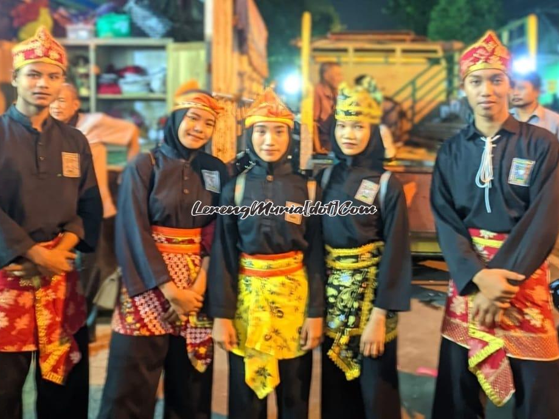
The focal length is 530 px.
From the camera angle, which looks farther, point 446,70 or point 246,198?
point 446,70

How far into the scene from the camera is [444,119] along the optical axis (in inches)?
290

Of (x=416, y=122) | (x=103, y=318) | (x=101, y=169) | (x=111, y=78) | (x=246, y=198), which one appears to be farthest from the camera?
(x=416, y=122)

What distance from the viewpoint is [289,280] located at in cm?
191

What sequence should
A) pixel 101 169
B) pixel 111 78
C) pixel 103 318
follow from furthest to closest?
pixel 111 78
pixel 103 318
pixel 101 169

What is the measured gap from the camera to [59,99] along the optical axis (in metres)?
2.77

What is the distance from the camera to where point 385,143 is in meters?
2.12

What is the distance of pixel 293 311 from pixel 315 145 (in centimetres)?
80

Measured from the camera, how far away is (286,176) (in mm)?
1936

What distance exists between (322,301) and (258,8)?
6.10 meters

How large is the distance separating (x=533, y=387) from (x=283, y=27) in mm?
7071

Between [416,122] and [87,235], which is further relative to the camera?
[416,122]

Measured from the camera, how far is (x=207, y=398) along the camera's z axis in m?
2.05

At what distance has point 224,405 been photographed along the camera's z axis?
106 inches

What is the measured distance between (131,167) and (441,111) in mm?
6434

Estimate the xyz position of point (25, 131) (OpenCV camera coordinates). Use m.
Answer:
(-0.89, -0.28, 1.89)

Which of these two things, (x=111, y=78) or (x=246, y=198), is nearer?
(x=246, y=198)

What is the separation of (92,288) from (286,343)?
1.65 meters

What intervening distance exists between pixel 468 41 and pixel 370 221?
6501 mm

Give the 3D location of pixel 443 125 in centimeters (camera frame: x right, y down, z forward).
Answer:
(215, -110, 698)

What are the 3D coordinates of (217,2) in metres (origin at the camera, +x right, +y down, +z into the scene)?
(-0.45, -1.49, 3.85)

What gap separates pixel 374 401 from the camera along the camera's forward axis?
1889 millimetres

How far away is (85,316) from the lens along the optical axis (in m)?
2.11
